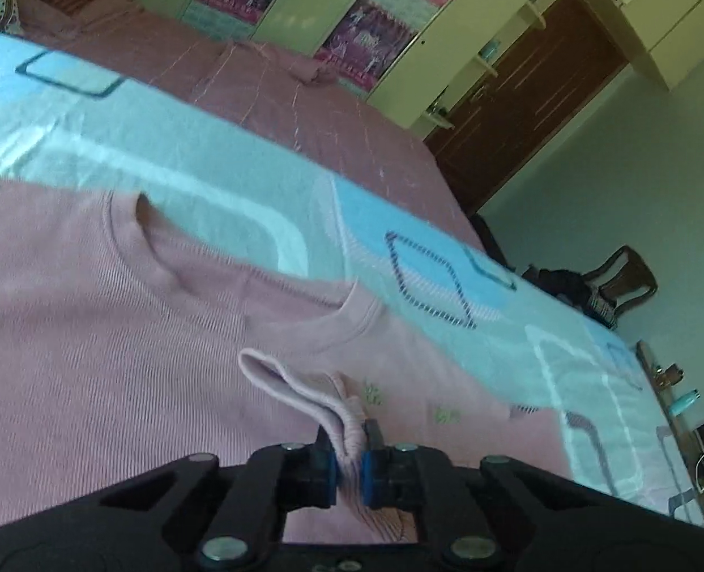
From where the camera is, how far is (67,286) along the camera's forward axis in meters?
0.176

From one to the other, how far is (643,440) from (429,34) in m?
2.282

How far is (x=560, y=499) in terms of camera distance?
0.239ft

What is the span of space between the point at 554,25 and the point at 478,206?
1.762m

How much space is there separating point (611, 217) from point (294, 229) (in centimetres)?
291.6

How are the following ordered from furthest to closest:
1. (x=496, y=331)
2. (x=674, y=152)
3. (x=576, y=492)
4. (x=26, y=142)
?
(x=674, y=152), (x=496, y=331), (x=26, y=142), (x=576, y=492)

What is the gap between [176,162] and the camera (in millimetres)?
310

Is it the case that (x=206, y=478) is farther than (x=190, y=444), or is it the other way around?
(x=190, y=444)

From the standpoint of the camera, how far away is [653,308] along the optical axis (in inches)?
81.01

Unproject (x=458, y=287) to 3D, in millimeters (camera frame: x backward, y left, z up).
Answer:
(-476, -122, -1)

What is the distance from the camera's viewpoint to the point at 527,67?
2680 millimetres

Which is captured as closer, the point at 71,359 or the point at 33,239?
the point at 71,359

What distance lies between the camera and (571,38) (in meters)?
2.489

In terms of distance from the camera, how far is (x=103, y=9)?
3.700 feet

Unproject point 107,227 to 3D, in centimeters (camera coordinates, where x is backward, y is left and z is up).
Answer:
(-21.5, 14.2, 3.7)

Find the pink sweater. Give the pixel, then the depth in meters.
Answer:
(78, 351), 0.159 meters

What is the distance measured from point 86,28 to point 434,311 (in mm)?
1433

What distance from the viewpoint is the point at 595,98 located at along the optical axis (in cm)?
286.1
